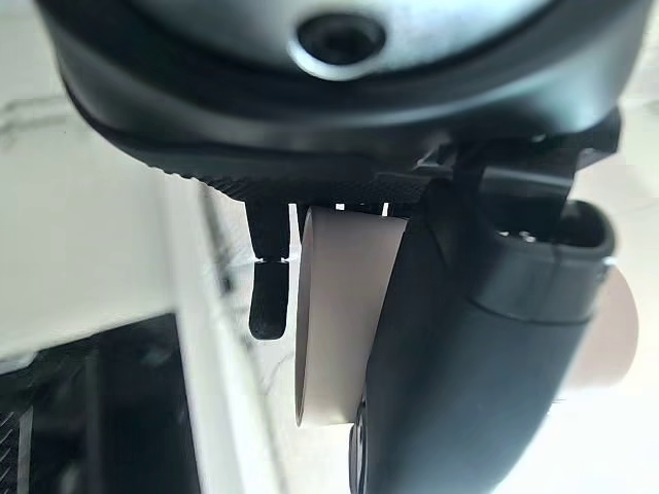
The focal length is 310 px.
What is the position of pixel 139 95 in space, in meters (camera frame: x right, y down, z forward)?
(-0.033, -0.026, 0.050)

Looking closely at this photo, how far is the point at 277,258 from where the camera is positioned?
0.16 metres

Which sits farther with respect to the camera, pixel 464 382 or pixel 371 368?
pixel 371 368

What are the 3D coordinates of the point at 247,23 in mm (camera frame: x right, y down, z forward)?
(-13, -32, 42)

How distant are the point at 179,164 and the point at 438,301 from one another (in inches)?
2.33

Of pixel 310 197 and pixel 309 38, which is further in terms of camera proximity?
pixel 310 197

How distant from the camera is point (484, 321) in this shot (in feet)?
0.19

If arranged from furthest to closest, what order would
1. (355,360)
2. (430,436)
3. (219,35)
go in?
(355,360) > (430,436) > (219,35)

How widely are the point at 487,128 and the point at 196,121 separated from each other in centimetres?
5.0

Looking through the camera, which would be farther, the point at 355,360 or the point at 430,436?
the point at 355,360

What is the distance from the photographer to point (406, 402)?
2.86 inches

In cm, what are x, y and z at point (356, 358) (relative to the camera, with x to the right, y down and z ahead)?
(0.4, 3.0, 9.4)

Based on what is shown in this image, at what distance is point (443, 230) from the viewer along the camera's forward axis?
0.06 metres

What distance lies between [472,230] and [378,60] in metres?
0.03

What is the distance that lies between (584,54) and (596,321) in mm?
96

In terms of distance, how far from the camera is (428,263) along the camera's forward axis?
65 mm

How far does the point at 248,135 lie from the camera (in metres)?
0.06

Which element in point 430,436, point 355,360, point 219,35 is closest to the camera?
point 219,35

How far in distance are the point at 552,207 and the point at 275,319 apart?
0.12m

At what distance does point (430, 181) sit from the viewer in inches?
2.59

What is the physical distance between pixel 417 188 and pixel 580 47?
0.04 meters

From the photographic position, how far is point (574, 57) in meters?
0.04

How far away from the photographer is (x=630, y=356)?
114mm
